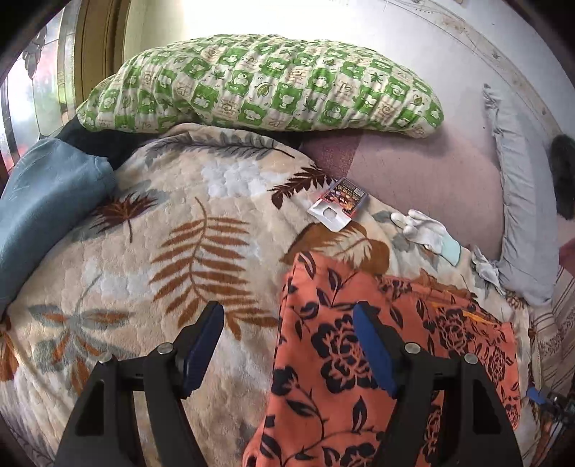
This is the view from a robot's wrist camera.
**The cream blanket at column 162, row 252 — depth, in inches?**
8.6 in

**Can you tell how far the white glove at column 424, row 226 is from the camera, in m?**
0.350 m

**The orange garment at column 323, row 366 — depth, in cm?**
17.1 cm

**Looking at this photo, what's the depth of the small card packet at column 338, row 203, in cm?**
32.8 cm

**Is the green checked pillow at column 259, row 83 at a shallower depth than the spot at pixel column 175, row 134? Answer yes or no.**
yes

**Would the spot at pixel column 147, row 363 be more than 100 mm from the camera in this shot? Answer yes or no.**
no

